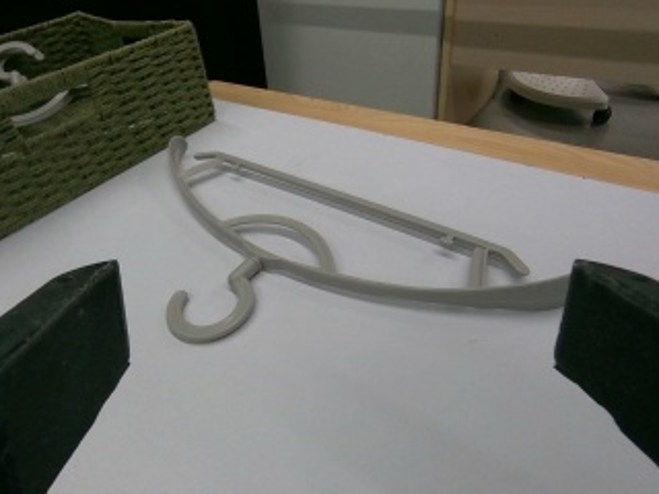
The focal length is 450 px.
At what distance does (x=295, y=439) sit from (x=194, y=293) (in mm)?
142

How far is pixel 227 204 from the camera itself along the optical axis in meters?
0.420

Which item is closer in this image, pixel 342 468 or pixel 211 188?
pixel 342 468

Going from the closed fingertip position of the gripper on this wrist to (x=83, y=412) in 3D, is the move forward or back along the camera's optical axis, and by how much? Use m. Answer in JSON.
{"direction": "back", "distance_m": 0.039}

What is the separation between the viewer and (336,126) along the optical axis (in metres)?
0.528

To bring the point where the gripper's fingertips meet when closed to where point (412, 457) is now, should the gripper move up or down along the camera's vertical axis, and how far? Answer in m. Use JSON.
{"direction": "down", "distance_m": 0.100}

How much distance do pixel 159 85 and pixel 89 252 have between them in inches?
8.64

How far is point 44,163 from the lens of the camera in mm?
413

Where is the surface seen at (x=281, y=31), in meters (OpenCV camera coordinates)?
(-0.181, -0.802, 1.654)

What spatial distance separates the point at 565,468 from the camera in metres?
0.221

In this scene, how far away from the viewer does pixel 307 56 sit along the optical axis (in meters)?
1.660

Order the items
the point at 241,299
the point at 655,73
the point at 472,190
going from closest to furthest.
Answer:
the point at 241,299, the point at 472,190, the point at 655,73

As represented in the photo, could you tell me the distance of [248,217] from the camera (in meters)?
0.393

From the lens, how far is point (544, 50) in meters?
1.301

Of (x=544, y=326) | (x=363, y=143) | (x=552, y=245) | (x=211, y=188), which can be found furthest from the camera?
(x=363, y=143)

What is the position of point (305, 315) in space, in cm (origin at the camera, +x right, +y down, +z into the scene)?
(-1.7, 4.7, 30.7)

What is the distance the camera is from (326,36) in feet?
5.200

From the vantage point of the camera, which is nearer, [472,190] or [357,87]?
[472,190]

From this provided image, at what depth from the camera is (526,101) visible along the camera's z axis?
1909 mm

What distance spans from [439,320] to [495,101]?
1.887m

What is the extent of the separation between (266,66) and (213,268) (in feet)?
5.267

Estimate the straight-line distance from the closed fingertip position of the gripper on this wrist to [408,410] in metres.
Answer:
0.165

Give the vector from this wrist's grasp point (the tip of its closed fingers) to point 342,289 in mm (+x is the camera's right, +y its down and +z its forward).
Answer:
(8, 24, 211)

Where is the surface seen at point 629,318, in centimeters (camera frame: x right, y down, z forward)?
(5.0, 1.2, 7.8)

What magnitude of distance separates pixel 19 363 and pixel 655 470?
0.266 metres

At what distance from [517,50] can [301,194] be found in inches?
47.17

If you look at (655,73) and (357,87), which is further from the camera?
(357,87)
